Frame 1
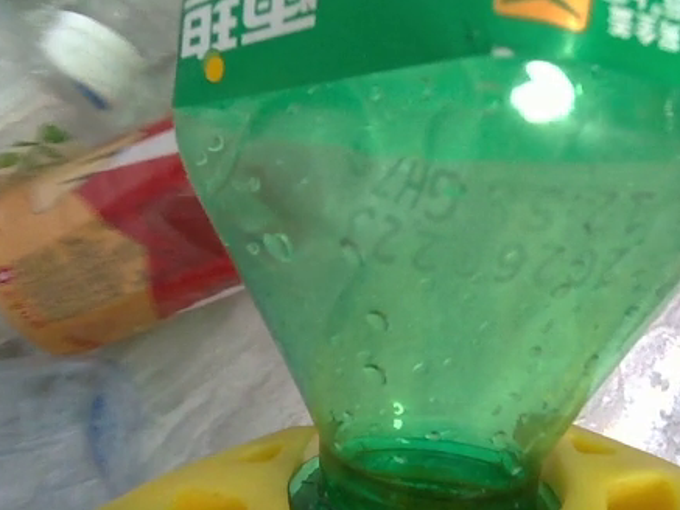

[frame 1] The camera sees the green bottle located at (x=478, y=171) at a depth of 5 centimeters.
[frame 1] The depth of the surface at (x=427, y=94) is 5 centimeters.
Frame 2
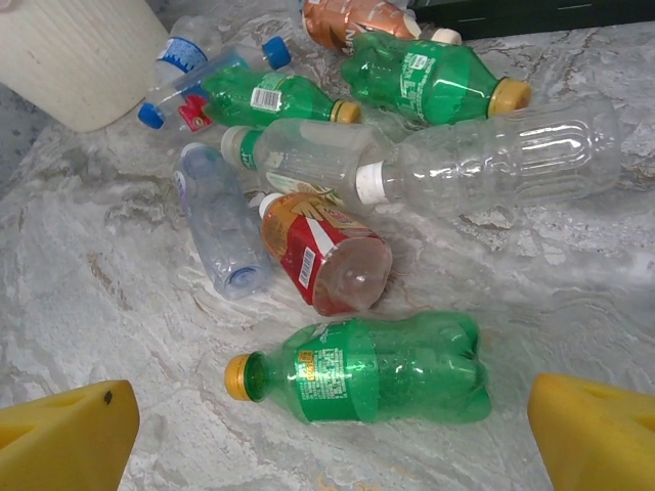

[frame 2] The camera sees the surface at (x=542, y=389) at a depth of 9 centimeters.
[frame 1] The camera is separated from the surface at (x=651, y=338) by 22 centimeters.
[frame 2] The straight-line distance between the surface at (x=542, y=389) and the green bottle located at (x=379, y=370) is 13 centimeters.
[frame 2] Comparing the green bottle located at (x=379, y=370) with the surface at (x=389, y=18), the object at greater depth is the surface at (x=389, y=18).
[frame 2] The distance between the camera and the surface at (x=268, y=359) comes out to 27 centimeters.
